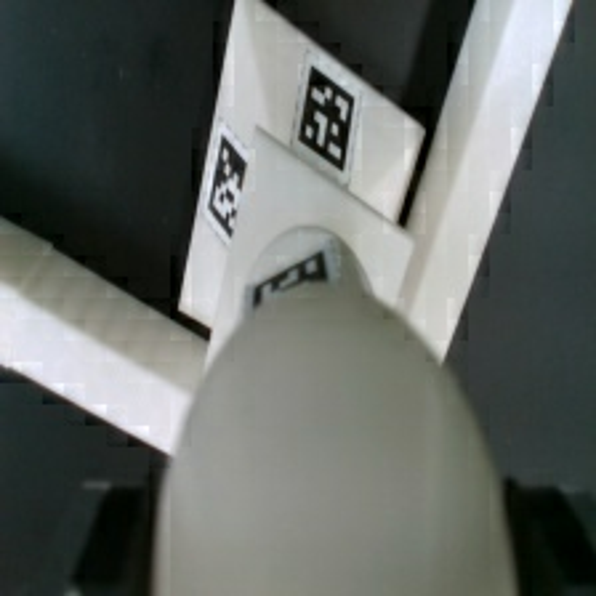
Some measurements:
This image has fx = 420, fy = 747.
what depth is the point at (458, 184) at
16.6 centimeters
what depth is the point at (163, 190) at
19.1 centimeters
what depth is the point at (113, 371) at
17.7 centimeters
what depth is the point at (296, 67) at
16.5 centimeters
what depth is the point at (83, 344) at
17.4 centimeters
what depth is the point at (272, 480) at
6.5 centimeters
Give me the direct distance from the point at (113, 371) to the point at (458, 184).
14.8 centimeters
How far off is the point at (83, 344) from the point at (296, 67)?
10.8 centimeters
